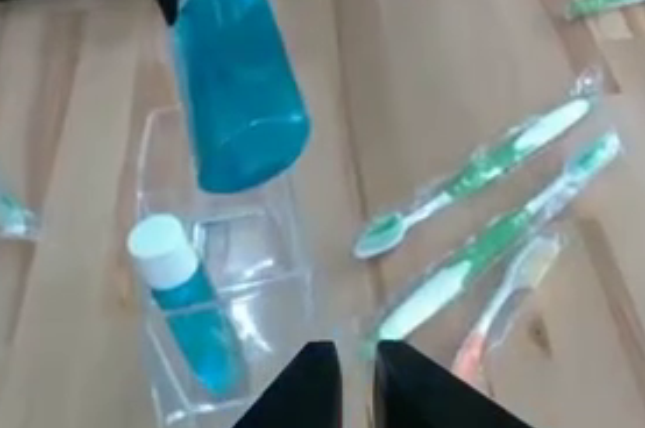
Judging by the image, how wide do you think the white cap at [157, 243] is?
roughly 21 mm
